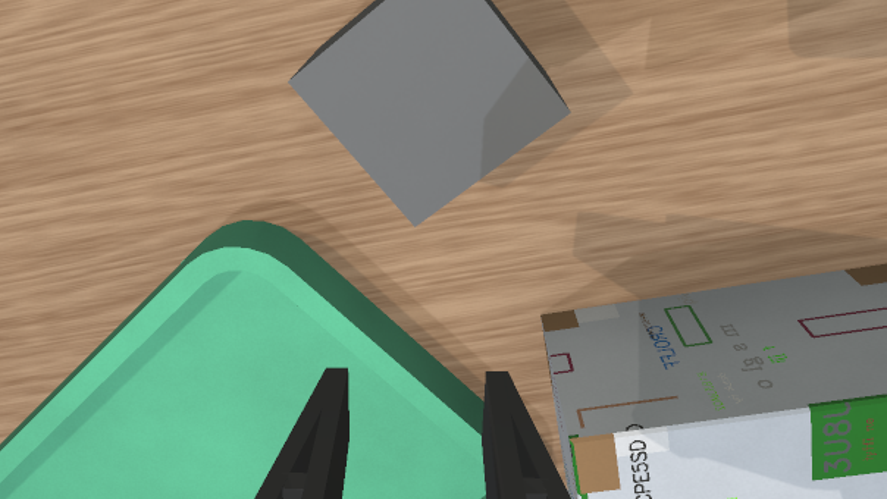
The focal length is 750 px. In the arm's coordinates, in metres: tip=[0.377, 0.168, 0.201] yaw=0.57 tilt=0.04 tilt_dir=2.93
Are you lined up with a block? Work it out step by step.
Block: pixel (429, 87)
Going straight down, the gripper lands at: (429, 181)
Gap right in the picture ≈ 0.000 m
Gap up in the picture ≈ 0.038 m
Picture right, in the arm's axes = (cos(yaw), sin(yaw)) = (cos(0.57), sin(0.57)) = (0.842, 0.540)
Picture up, in the arm's axes = (-sin(yaw), cos(yaw)) = (-0.540, 0.842)
Move = gap right * picture right + gap up * picture up = 0.000 * (0.842, 0.540) + 0.038 * (-0.540, 0.842) = (-0.021, 0.032) m
Target = tip + move = (0.377, 0.168) + (-0.021, 0.032) = (0.356, 0.200) m
Distance to move = sqrt((-0.021)^2 + 0.032^2) = 0.038 m
Lined up (within 0.02 m)? 0.038 >= 0.02, so no
